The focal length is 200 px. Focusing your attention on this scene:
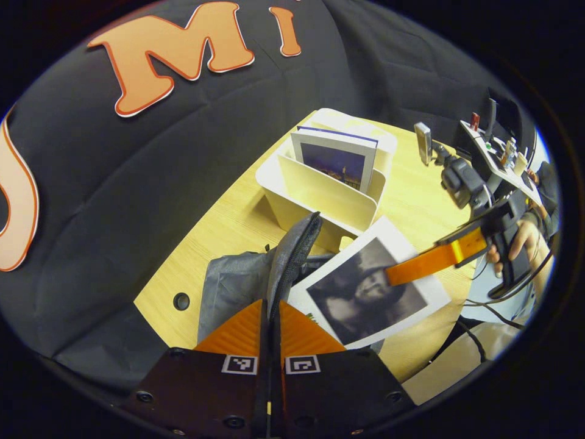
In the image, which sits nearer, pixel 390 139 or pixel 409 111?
pixel 390 139

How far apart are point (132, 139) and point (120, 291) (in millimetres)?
447

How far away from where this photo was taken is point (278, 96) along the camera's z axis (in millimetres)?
517

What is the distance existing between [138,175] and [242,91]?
355mm

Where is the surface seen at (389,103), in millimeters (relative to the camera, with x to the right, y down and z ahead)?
(616, -785, 871)

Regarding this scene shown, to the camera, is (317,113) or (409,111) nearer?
(317,113)

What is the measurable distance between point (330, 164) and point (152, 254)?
1.650ft

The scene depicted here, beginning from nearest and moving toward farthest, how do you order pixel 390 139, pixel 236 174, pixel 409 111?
1. pixel 390 139
2. pixel 236 174
3. pixel 409 111

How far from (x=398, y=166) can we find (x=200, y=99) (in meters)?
0.630

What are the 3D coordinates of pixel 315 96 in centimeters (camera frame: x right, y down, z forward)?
(12.8, -64.0, 72.4)

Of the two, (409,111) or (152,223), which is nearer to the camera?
(152,223)

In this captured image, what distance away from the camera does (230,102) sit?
0.388 meters

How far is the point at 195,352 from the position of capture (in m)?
0.059

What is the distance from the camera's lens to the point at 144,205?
12.84 inches

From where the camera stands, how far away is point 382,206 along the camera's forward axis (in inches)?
20.00

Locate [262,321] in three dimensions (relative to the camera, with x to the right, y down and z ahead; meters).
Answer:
(-0.017, 0.072, 0.105)

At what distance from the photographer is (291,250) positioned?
15.1 cm

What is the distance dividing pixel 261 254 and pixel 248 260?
0.120 ft

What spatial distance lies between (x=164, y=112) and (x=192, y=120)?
0.078 meters

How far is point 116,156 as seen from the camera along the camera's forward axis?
21.3 centimetres

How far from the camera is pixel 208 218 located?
542 millimetres

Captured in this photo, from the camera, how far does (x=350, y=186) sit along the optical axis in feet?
1.203

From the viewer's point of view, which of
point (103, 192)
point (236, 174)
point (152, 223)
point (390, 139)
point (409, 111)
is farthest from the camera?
point (409, 111)
